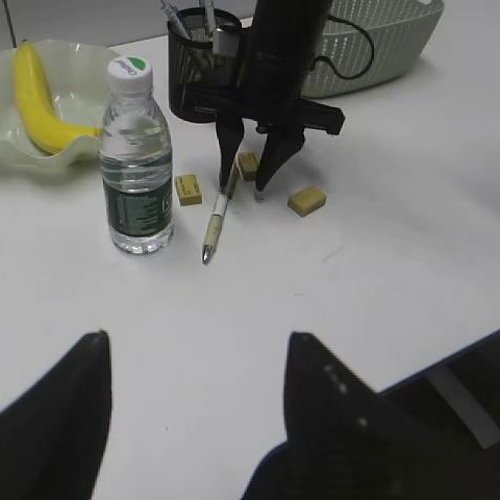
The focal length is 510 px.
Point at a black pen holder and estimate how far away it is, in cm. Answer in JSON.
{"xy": [196, 68], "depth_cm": 55.2}
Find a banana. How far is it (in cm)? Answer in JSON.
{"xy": [52, 134], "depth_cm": 52.2}
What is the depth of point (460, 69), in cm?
68.7
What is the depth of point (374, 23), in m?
0.71
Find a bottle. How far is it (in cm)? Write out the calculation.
Location: (135, 141)
Opposite edges: (100, 155), (171, 154)
Size in the image = √((171 − 100)² + (155 − 154)²) = 71 px
Physical size ≈ 5.4 cm
Distance = focal length × physical size ÷ size in the image = 510 × 5.4 ÷ 71 = 38.8 cm
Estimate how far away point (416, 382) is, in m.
0.42
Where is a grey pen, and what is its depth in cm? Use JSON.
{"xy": [214, 229], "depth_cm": 47.3}
